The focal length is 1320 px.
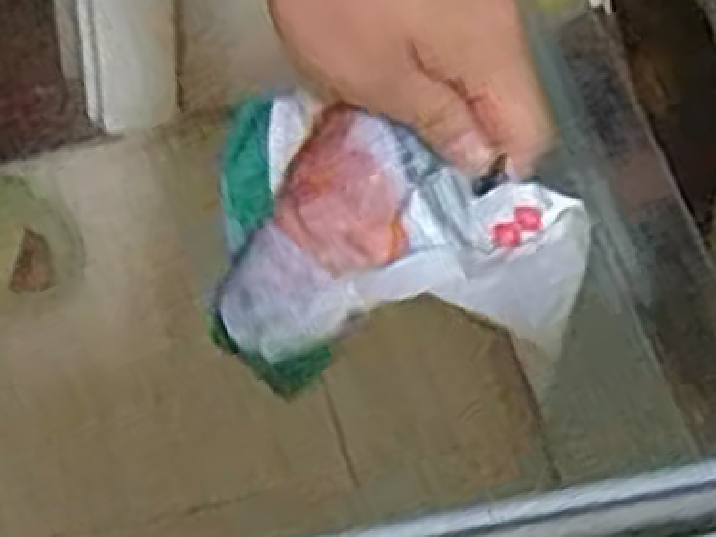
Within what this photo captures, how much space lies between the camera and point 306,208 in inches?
17.37

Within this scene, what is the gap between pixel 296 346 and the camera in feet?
1.449

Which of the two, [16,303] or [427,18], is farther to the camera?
[16,303]

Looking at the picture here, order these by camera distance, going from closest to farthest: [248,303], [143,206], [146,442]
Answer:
[248,303] → [146,442] → [143,206]

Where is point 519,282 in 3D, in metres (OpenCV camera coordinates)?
(0.051, 0.005, 0.431)

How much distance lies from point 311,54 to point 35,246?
20.40 inches

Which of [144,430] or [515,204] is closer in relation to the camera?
[515,204]

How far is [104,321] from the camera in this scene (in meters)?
0.881

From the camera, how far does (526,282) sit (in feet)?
1.410

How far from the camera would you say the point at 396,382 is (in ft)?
2.862

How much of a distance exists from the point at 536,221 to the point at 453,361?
1.527 ft

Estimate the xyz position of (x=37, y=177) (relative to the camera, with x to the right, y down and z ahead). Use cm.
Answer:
(-22.5, -6.5, 91.5)

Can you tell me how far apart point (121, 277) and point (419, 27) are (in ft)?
1.765

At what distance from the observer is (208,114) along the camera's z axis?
0.969 meters

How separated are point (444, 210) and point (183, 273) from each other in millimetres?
507

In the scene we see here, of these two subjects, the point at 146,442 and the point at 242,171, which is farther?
the point at 146,442

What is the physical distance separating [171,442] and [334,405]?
108 millimetres

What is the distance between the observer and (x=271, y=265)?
44.1cm

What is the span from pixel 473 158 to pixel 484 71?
3.5 cm

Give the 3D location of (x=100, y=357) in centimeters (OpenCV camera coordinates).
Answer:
(-17.1, 5.9, 86.7)

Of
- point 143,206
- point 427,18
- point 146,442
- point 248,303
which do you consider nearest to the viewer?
point 427,18

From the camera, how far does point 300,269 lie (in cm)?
43.7

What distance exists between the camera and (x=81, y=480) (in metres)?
0.825
